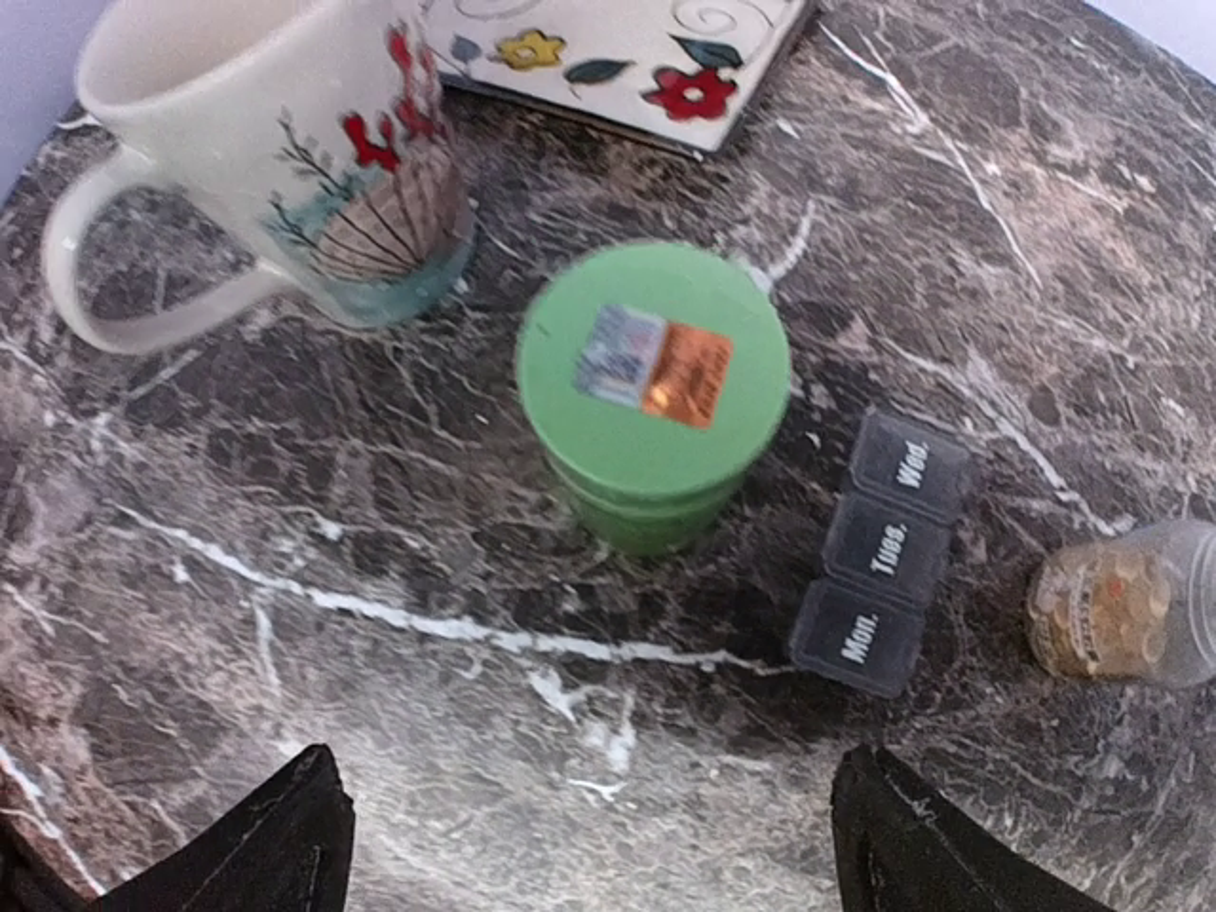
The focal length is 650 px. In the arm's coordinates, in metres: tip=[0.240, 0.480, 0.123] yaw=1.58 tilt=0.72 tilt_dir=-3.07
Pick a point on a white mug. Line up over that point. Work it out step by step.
White mug: at (289, 113)
Going straight down, the gripper lands at: (612, 710)
Error right in the image ≈ -0.066 m
Error up in the image ≈ 0.132 m
Image right, in the arm's axes = (cos(yaw), sin(yaw)) = (cos(1.58), sin(1.58)) = (-0.009, 1.000)
Image up, in the arm's axes = (-sin(yaw), cos(yaw)) = (-1.000, -0.009)
Move = error right × image right + error up × image up = -0.066 × (-0.009, 1.000) + 0.132 × (-1.000, -0.009) = (-0.131, -0.067) m
Target = tip + move = (0.240, 0.480) + (-0.131, -0.067) = (0.109, 0.413) m
Distance to move = √((-0.131)² + (-0.067)²) = 0.147 m
Already lined up (within 0.02 m)? 0.147 ≥ 0.02, so no
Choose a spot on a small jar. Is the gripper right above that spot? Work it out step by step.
Small jar: at (1125, 607)
Going straight down, the gripper lands at: (612, 710)
Error right in the image ≈ 0.151 m
Error up in the image ≈ 0.020 m
Image right, in the arm's axes = (cos(yaw), sin(yaw)) = (cos(1.58), sin(1.58)) = (-0.009, 1.000)
Image up, in the arm's axes = (-sin(yaw), cos(yaw)) = (-1.000, -0.009)
Move = error right × image right + error up × image up = 0.151 × (-0.009, 1.000) + 0.020 × (-1.000, -0.009) = (-0.021, 0.151) m
Target = tip + move = (0.240, 0.480) + (-0.021, 0.151) = (0.219, 0.631) m
Distance to move = √((-0.021)² + 0.151²) = 0.152 m
Lined up (within 0.02 m)? 0.152 ≥ 0.02, so no
